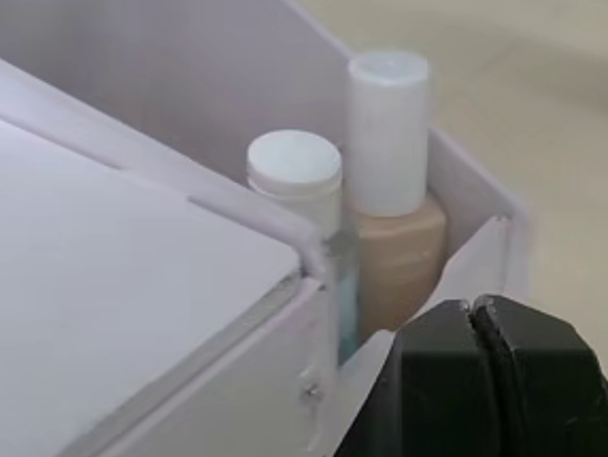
Checking the spot at 18,105 against the spot at 166,268, the one with less depth is the spot at 166,268.
When the spot at 192,347 and the spot at 132,217 are compared by camera distance, the farther is the spot at 132,217.
The spot at 375,313 lies at roughly 10.4 inches from the camera.
The distance from the spot at 205,268 to the spot at 192,347 is 0.9 inches.
